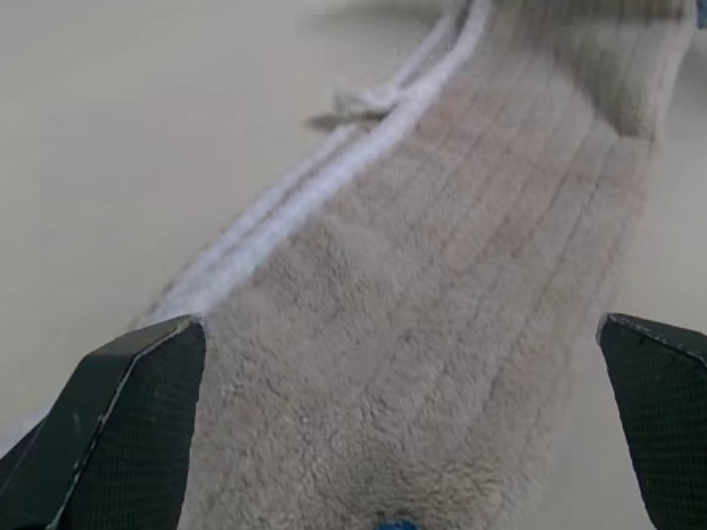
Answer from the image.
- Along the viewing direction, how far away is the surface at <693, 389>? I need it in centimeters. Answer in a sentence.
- Relative to the camera, the surface at <693, 389> sits at a depth of 7.6 centimeters.
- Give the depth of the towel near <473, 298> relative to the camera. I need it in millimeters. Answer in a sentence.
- The towel near <473, 298> sits 178 millimeters from the camera.
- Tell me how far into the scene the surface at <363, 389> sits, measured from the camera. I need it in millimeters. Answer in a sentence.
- Along the camera's viewing axis, the surface at <363, 389> is 148 millimeters out.
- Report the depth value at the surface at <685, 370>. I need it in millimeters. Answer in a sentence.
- The surface at <685, 370> lies at roughly 78 millimeters from the camera.
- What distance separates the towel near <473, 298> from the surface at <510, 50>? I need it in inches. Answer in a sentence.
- The 3D distance between the towel near <473, 298> and the surface at <510, 50> comes to 6.7 inches.
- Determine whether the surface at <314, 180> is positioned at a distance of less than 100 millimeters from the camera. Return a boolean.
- false
